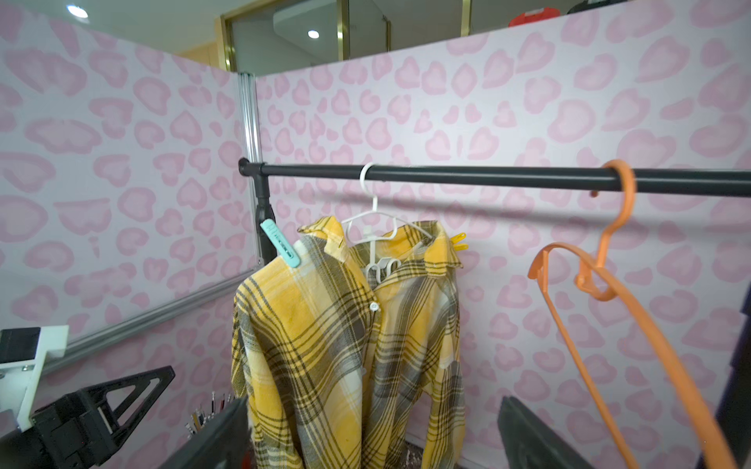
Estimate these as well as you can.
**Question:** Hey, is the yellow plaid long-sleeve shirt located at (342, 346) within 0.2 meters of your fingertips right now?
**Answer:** Nope.

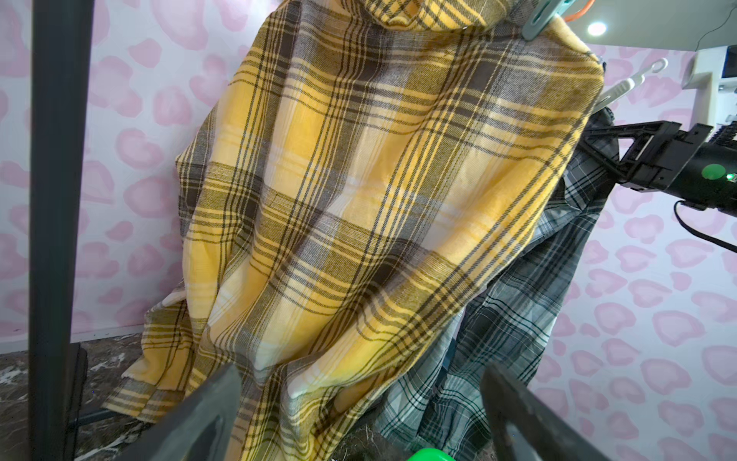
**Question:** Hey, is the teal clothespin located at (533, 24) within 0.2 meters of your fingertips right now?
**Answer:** Nope.

